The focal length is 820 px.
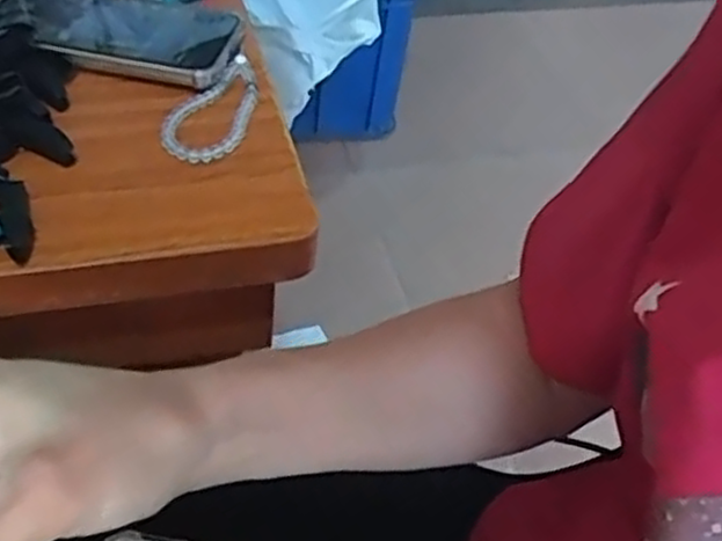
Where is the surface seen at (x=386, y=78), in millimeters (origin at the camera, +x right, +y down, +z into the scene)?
(40, -327, 1411)

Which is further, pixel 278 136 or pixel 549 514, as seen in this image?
pixel 278 136

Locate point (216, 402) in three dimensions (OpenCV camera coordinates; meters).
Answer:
(-0.048, 0.044, 0.269)

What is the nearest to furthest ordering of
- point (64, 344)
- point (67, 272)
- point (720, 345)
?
point (720, 345)
point (67, 272)
point (64, 344)

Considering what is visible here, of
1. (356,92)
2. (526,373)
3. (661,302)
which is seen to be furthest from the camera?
(356,92)

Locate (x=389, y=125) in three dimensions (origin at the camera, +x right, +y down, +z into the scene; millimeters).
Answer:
(47, -256, 1467)

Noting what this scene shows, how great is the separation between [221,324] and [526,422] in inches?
8.16

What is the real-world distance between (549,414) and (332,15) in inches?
28.66

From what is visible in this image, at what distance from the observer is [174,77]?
1.665ft

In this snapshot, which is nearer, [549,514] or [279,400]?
[279,400]

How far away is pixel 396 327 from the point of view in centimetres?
36.1

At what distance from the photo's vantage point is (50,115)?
18.55 inches

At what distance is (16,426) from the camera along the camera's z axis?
228 millimetres

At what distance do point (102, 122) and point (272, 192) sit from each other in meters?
0.120

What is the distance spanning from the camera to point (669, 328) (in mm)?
236

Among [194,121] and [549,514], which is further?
[194,121]

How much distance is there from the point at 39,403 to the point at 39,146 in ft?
0.860

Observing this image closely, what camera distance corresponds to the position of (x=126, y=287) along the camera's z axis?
42.3 cm

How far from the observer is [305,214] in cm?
44.8

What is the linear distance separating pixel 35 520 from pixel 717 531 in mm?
173

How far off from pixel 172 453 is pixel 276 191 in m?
0.235

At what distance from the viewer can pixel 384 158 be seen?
145.0 cm

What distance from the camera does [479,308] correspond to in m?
0.376
